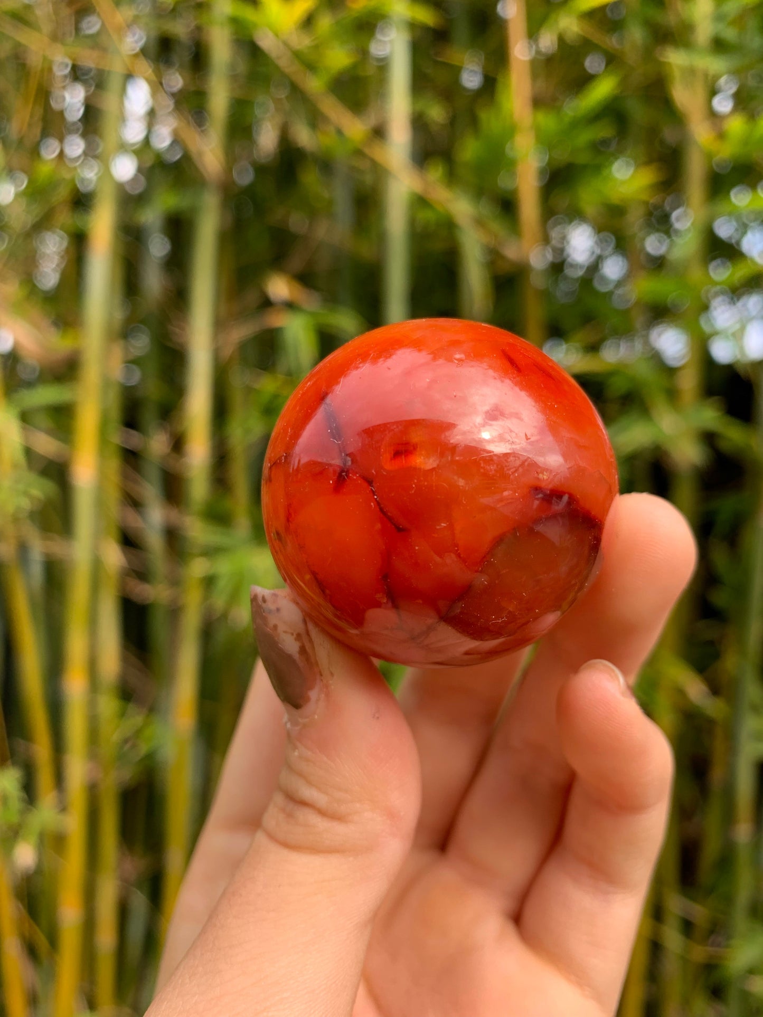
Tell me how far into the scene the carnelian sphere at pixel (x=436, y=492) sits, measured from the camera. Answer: 0.128 m
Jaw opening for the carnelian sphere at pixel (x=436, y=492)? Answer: 0.050 m
